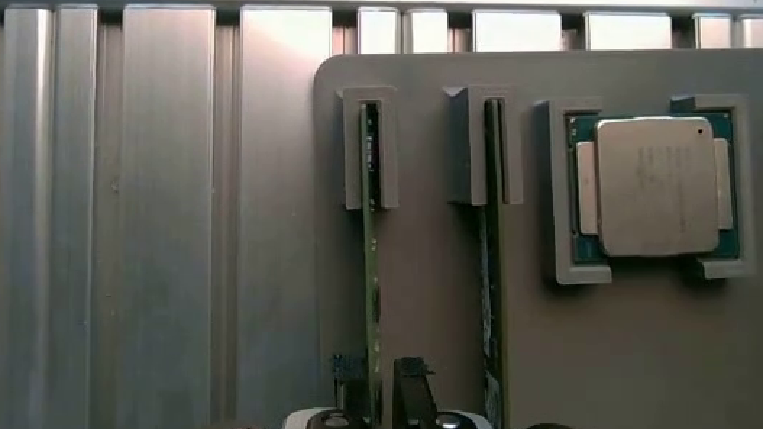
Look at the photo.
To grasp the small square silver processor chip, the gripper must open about thirty-eight millimetres.
